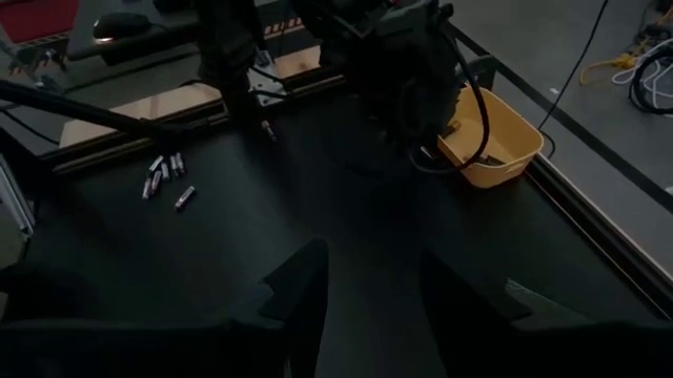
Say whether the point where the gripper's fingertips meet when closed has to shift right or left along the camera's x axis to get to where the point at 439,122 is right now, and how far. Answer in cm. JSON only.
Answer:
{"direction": "right", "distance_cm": 10.6}

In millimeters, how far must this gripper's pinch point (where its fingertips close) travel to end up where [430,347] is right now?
310

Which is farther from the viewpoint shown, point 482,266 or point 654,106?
point 654,106

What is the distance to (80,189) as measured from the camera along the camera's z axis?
57.0 cm

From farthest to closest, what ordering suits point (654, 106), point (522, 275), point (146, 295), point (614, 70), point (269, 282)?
point (614, 70)
point (654, 106)
point (146, 295)
point (522, 275)
point (269, 282)

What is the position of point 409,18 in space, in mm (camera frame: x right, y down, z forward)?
(66, -161, 319)

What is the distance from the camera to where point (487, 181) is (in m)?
0.464

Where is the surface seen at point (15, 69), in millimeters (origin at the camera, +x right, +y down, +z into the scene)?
(-2215, -821, 2309)

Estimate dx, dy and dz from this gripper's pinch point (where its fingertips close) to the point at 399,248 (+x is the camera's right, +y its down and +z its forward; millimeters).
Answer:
(67, 57, 331)

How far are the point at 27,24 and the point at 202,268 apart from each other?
8.352 ft

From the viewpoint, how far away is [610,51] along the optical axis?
201.6 cm

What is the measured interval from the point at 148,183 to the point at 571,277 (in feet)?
2.003

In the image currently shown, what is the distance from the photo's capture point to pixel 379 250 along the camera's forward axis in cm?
44.1

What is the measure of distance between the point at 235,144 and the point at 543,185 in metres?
0.488

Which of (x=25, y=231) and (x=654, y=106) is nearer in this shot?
(x=25, y=231)

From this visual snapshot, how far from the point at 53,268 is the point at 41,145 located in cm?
31.6

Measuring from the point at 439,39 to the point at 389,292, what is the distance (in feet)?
0.929

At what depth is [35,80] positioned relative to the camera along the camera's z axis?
7.416 ft

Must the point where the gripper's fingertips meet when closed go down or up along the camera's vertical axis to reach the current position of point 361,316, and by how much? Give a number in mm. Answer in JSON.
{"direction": "down", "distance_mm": 128}

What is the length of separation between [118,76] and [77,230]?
239.4 cm

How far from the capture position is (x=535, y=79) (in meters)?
1.933

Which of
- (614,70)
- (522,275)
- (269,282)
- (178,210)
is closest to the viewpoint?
(269,282)

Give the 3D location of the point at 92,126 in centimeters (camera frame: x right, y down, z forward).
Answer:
(-49.9, -12.8, 68.1)

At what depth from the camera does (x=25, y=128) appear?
59.9cm

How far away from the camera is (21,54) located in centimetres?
218.1

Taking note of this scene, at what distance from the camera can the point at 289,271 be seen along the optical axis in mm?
79

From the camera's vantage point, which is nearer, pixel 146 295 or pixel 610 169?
pixel 146 295
